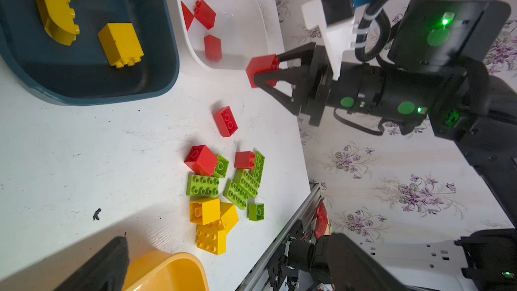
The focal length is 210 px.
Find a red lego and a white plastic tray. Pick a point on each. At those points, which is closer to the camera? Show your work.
Red lego: pixel (202, 160), depth: about 33.0 cm
White plastic tray: pixel (239, 27), depth: about 48.6 cm
Depths: 33.0 < 48.6
Closer: red lego
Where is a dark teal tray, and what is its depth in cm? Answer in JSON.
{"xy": [71, 73], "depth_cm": 23.3}
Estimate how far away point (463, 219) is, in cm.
56.8
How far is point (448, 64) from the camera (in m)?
0.202
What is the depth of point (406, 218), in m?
0.648
